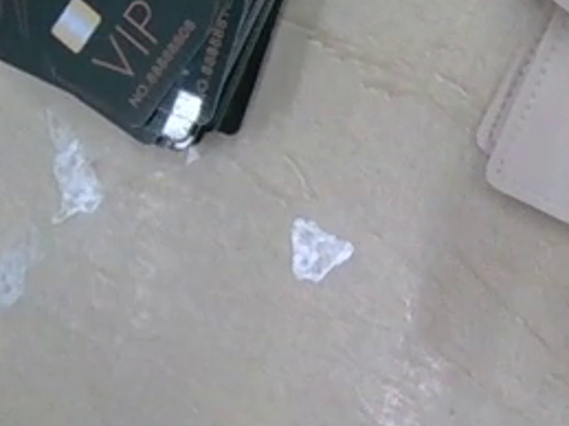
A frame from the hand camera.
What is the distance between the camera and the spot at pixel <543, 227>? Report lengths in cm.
23.9 cm
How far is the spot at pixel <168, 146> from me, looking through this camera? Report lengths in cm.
25.3 cm
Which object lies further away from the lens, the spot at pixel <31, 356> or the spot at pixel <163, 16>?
The spot at pixel <31, 356>
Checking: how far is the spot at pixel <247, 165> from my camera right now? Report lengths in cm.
26.3 cm
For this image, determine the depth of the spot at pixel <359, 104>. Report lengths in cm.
25.1 cm
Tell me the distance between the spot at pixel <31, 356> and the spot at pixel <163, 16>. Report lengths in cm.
10.9 cm
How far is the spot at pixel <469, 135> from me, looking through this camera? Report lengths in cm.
24.3 cm
